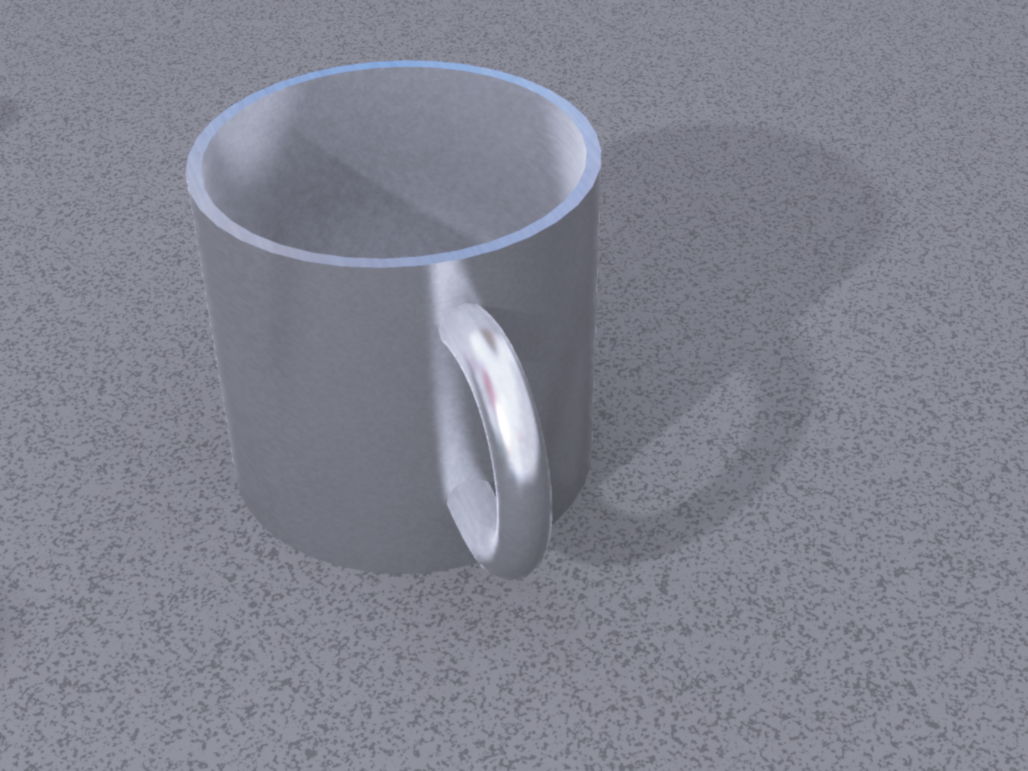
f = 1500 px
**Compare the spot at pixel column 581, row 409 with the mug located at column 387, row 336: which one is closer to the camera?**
The mug located at column 387, row 336.

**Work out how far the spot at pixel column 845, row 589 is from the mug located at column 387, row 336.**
0.112 meters.

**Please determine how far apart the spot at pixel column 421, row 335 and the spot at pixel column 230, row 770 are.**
0.089 meters.

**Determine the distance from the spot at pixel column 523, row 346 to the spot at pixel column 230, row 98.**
0.235 meters.

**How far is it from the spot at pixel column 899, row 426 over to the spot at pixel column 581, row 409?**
0.084 meters.

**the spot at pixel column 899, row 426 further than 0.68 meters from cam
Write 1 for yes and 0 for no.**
0

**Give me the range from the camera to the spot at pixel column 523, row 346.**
0.293 meters.

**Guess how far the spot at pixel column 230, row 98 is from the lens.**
0.491 meters.

